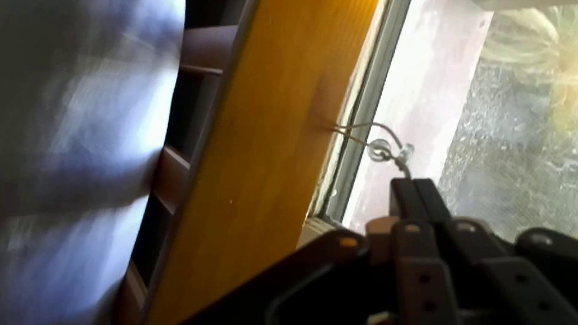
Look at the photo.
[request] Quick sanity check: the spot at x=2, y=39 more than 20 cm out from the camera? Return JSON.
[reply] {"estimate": true}
